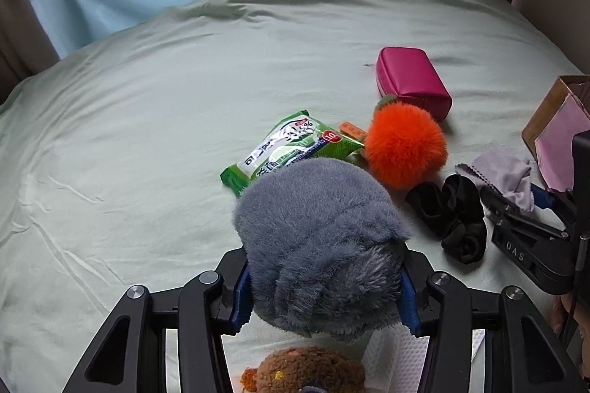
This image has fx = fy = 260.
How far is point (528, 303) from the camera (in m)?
0.057
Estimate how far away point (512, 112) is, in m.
0.290
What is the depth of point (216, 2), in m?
0.405
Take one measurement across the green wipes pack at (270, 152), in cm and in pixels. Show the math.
Actual span ≈ 10.1 cm
Edge pixels: (225, 168), (335, 130)
Span in pixels = √((335 − 225)² + (168 − 130)²) = 116 px
